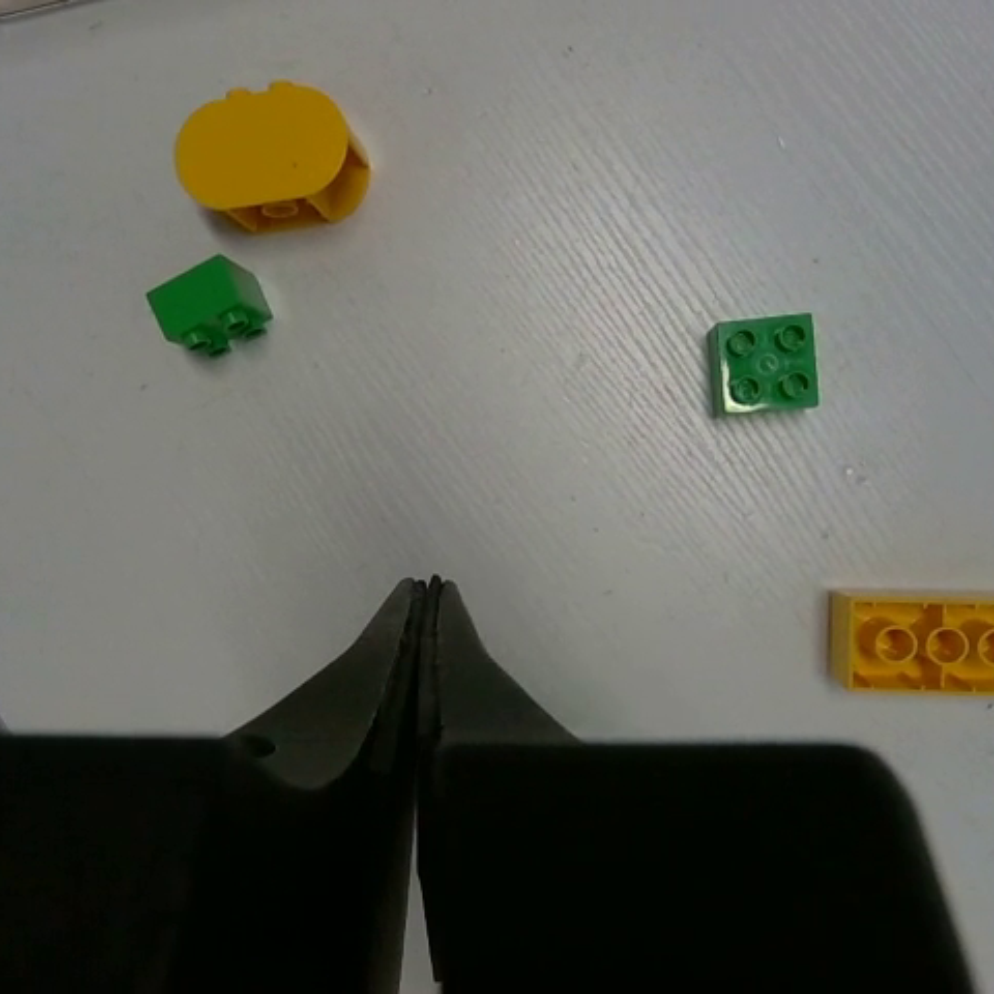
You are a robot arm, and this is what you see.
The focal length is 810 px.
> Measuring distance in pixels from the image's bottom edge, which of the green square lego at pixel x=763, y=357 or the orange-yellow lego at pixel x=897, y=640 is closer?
the orange-yellow lego
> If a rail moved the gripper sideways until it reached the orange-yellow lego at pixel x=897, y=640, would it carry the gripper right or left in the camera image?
right
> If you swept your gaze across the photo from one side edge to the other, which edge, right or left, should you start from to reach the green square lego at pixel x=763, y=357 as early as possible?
right
